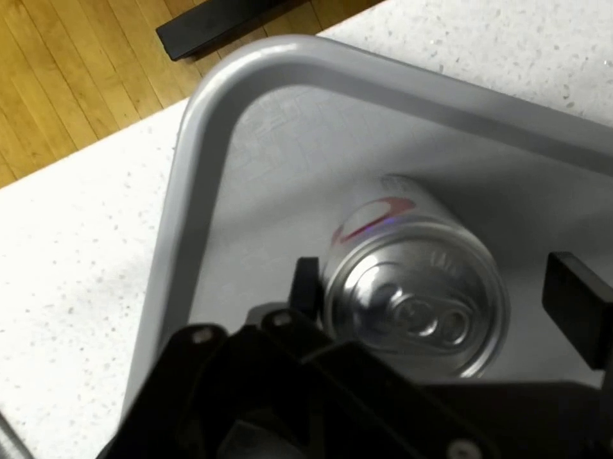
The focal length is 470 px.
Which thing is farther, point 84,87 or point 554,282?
point 84,87

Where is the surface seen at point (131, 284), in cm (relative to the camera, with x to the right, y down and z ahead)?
(-9.4, 3.0, 26.3)

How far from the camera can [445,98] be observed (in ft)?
0.664

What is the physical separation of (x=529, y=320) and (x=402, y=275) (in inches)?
5.56

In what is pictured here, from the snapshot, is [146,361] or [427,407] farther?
[146,361]

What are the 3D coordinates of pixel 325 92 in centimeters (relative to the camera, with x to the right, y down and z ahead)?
(0.9, -6.5, 22.3)

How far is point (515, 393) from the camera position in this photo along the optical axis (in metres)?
0.089

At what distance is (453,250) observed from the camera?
0.135m

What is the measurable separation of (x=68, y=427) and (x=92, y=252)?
0.112 m

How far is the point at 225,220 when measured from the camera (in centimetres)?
24.4

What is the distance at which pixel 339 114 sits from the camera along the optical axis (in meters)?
0.224

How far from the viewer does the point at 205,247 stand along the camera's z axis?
0.249 meters

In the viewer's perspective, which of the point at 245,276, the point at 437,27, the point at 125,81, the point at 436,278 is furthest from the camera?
the point at 125,81

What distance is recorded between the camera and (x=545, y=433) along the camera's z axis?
7.9 centimetres

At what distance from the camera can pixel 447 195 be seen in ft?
0.746

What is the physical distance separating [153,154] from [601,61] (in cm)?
22.0

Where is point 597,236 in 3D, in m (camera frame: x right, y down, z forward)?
(0.146, 0.003, 0.223)

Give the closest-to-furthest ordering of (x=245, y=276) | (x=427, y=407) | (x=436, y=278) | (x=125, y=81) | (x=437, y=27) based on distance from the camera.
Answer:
(x=427, y=407) < (x=436, y=278) < (x=437, y=27) < (x=245, y=276) < (x=125, y=81)

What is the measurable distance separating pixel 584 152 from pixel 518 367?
11.8cm

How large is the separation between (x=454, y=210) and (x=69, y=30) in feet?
3.757

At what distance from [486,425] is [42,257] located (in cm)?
25.2

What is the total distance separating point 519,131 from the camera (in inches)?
8.06
